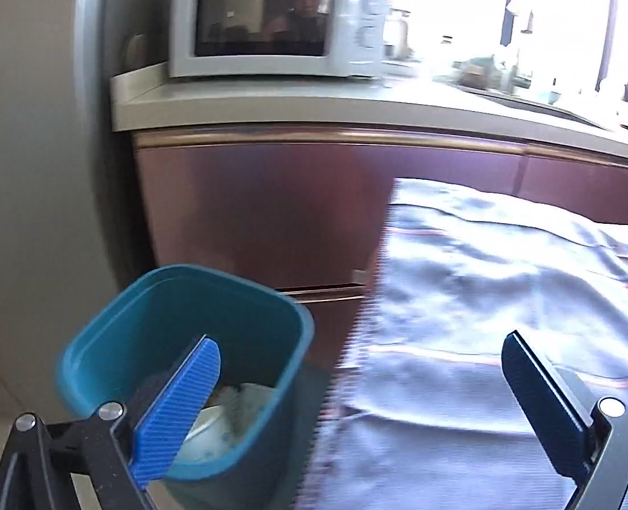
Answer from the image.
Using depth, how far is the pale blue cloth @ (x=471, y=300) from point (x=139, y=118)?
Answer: about 50.3 centimetres
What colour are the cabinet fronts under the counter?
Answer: Reddish brown
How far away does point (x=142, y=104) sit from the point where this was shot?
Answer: about 45.0 centimetres
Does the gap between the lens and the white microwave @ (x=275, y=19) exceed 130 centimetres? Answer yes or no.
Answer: no
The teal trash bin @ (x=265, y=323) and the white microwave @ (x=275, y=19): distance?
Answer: about 57.4 centimetres
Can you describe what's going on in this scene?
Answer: This is a kitchen seen from between two gripper fingers, with a bin on the floor beside a surface draped in cloth. Behind them, a microwave sits on a counter above a row of cabinets, and bright light comes in from a window at the upper right.
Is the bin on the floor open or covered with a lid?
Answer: Open, with no lid on
